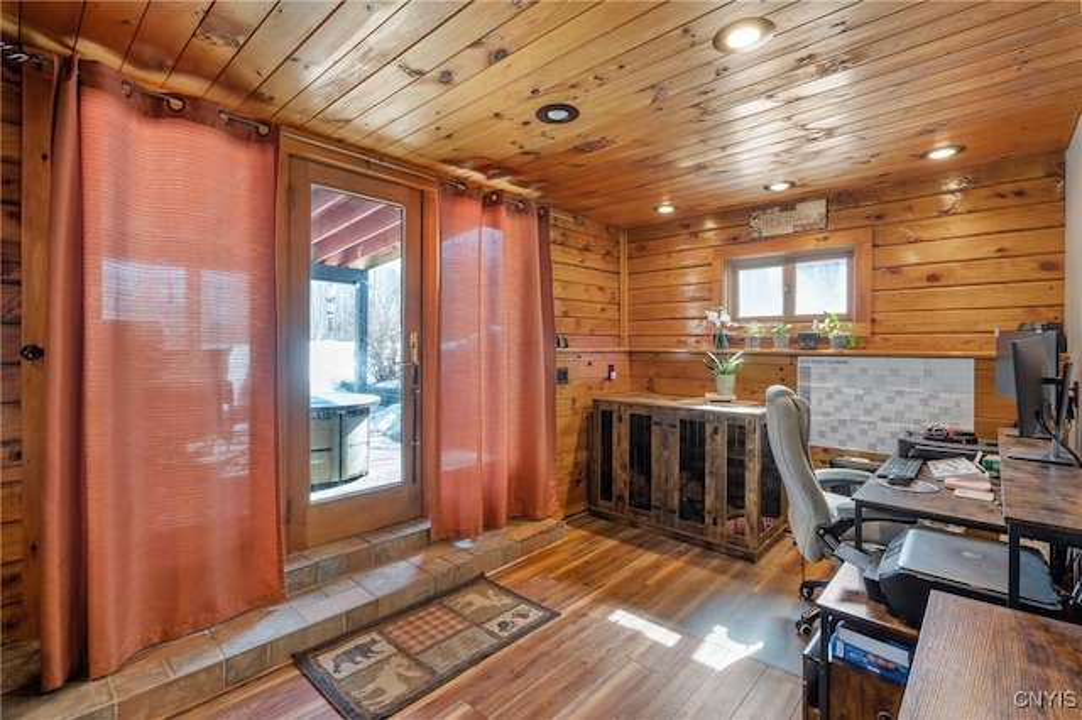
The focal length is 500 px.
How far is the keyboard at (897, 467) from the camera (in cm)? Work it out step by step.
Edge pixels: (880, 466), (920, 471)
Real size ~ 15.9 cm
Size in pixels = sqrt((920 - 880)**2 + (471 - 466)**2) = 40 px
Depth = focal length * real size / size in pixels = 500 * 15.9 / 40 = 198.8 cm
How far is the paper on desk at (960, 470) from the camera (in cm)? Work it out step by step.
Edge pixels: (930, 472), (981, 468)
Real size ~ 21.1 cm
Size in pixels = sqrt((981 - 930)**2 + (472 - 468)**2) = 51 px
Depth = focal length * real size / size in pixels = 500 * 21.1 / 51 = 206.9 cm
